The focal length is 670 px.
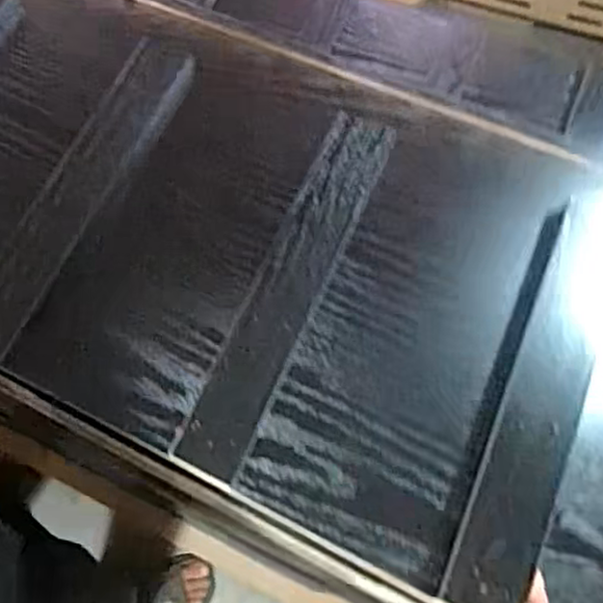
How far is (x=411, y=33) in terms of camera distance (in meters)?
0.94

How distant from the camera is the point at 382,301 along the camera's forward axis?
0.52 metres

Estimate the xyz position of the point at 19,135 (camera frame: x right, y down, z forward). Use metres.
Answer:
(-0.234, -0.138, 0.512)

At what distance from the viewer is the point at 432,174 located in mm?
549

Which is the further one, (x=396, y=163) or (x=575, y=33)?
(x=575, y=33)

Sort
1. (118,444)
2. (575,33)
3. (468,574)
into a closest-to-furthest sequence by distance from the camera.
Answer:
(468,574), (118,444), (575,33)

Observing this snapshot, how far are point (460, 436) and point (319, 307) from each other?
4.91 inches

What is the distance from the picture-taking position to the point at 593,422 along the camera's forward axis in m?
0.79

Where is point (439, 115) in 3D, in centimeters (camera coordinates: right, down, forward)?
(10.5, -15.3, 56.9)

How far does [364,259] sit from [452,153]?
0.386 feet

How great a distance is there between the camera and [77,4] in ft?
1.84

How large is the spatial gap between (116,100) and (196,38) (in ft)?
0.34

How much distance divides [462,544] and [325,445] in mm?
98

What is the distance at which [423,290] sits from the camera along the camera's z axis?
525 millimetres

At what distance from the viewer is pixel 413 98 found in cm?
57.1

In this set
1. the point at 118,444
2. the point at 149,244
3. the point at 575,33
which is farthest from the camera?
the point at 575,33

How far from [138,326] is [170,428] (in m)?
0.08

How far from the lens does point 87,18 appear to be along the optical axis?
557 millimetres

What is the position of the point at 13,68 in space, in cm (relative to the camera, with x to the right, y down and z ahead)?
(-24.8, -20.1, 52.7)

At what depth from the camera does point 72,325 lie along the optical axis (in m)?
0.47

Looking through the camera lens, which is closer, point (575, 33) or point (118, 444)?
point (118, 444)

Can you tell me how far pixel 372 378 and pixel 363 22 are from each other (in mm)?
621

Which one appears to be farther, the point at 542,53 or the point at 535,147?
the point at 542,53
